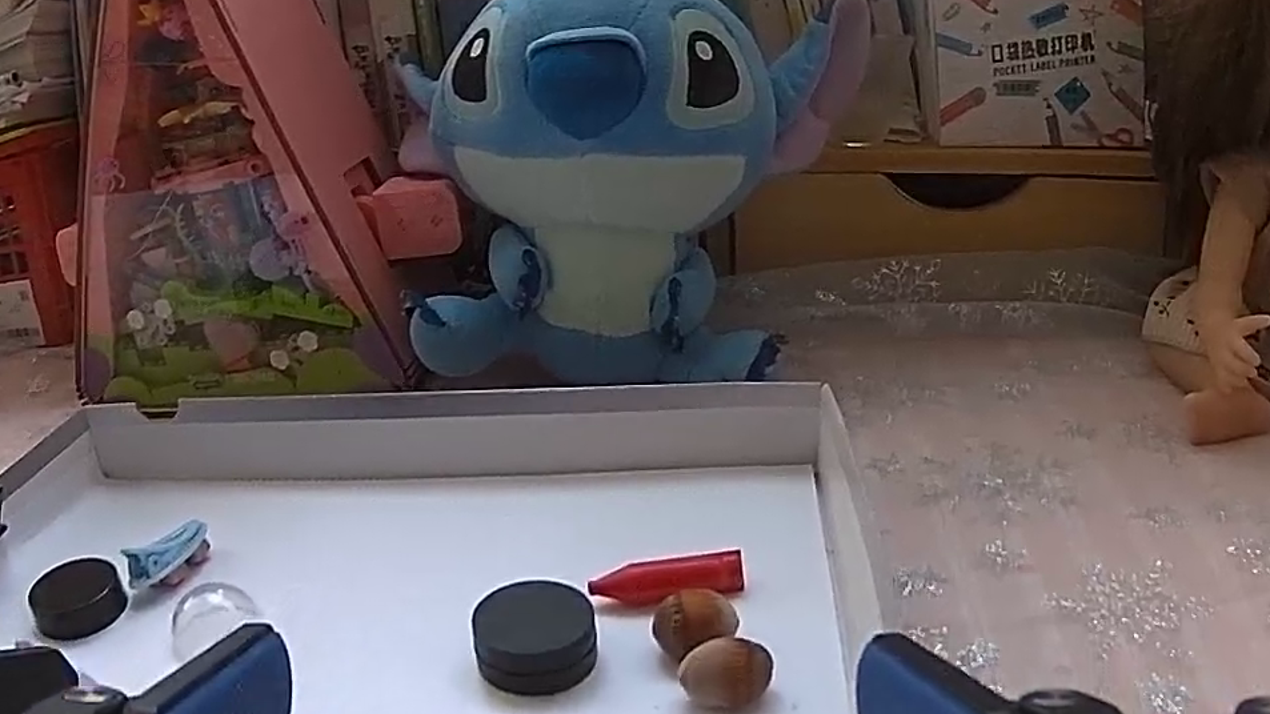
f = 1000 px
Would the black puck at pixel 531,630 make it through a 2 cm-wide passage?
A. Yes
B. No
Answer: B
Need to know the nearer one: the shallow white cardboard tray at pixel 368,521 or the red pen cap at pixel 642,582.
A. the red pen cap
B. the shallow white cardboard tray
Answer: A
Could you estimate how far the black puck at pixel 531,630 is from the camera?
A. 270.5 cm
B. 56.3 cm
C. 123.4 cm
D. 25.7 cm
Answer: D
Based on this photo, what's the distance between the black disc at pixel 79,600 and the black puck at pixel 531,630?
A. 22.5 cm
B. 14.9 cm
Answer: B
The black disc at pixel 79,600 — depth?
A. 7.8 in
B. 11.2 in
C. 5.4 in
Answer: B
